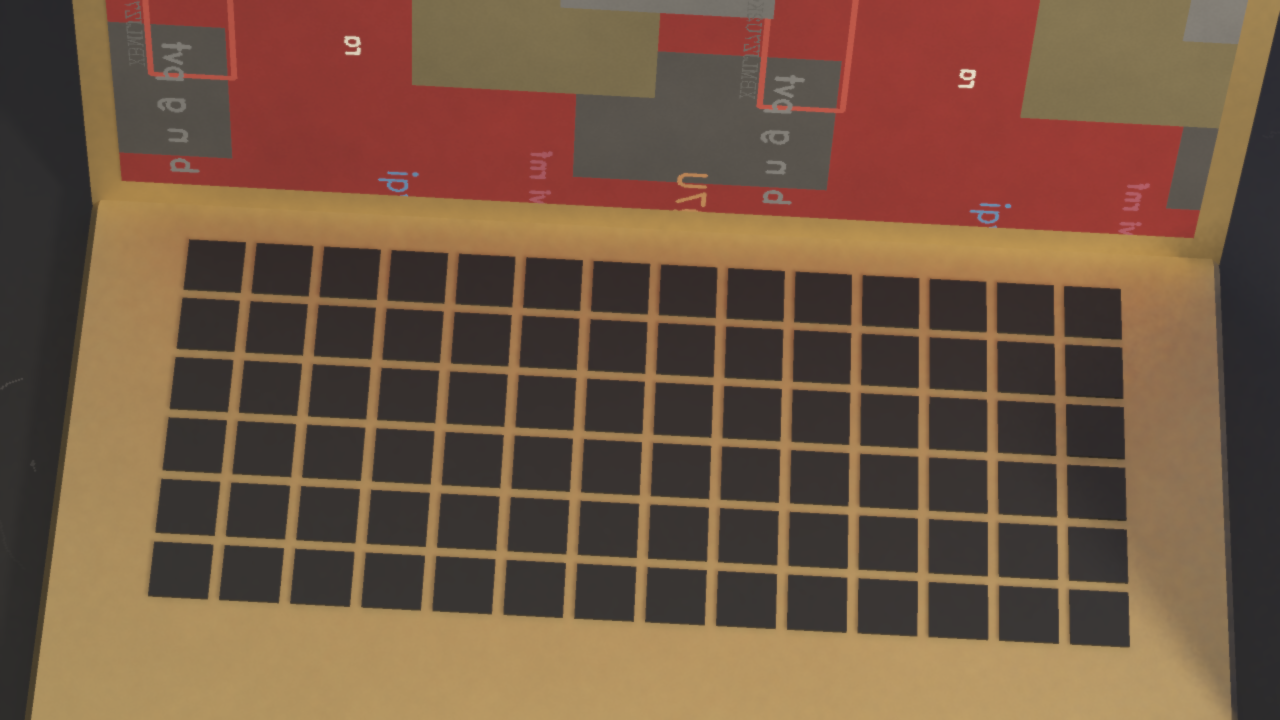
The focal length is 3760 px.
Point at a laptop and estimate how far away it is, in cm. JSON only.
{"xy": [650, 361], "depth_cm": 104.4}
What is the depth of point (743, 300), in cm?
105.4
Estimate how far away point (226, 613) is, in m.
1.00
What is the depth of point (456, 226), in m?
1.06
